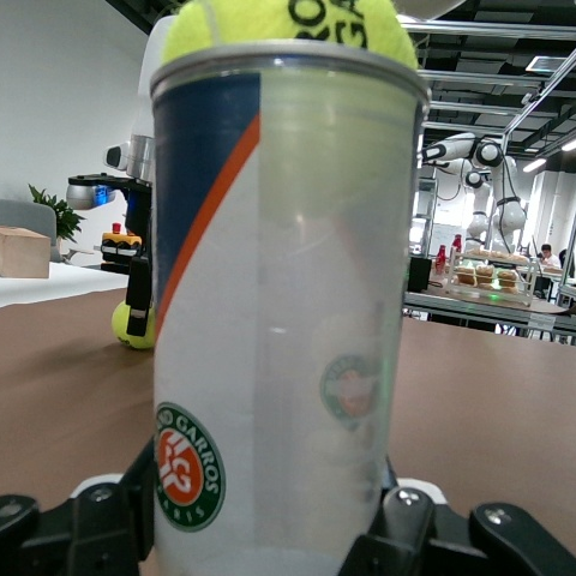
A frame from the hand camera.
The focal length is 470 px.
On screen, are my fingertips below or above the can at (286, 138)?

below

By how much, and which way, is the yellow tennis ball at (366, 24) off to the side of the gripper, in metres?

right: 0.024 metres

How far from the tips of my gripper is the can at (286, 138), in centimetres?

11.8 centimetres

